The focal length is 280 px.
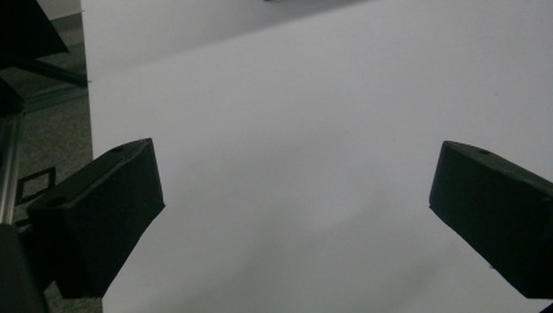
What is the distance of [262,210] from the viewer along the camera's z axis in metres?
0.150

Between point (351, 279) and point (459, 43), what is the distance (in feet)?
0.709

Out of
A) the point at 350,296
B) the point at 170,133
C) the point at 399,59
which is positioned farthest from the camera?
the point at 399,59

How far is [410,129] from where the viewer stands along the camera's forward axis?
17.9cm

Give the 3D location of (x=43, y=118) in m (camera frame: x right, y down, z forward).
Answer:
(-1.040, -0.173, 1.253)

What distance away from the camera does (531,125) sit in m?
0.178

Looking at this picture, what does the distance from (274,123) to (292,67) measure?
6.0 centimetres

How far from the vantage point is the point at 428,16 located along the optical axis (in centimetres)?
25.7

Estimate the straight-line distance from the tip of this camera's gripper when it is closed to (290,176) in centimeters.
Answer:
5.1

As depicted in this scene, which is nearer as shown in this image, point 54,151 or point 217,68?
point 217,68

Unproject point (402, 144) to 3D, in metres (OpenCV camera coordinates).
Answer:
(0.077, -0.008, 0.173)

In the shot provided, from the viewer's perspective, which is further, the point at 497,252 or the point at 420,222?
the point at 420,222

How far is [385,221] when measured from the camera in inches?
5.70

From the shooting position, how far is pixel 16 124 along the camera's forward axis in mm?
1233

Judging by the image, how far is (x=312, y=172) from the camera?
0.163m

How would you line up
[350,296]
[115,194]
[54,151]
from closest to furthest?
[115,194] → [350,296] → [54,151]

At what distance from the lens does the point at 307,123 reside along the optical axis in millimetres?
185

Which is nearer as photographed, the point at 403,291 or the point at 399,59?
the point at 403,291

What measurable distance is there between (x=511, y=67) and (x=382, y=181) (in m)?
0.154

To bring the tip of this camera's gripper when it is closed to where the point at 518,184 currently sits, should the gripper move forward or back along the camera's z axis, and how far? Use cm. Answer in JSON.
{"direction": "back", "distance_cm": 4.6}

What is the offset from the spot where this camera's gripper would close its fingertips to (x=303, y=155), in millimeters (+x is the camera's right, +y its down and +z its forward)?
(6, -2, 58)

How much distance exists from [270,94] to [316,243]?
11.0 cm

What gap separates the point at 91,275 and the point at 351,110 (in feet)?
0.551

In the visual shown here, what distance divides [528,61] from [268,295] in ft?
0.835

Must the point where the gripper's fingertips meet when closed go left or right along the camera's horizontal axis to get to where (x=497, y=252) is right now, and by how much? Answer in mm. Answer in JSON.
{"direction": "right", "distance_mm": 46}

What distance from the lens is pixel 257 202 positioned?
15.3 cm

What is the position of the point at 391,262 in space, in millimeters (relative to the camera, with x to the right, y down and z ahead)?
(54, 50, 133)
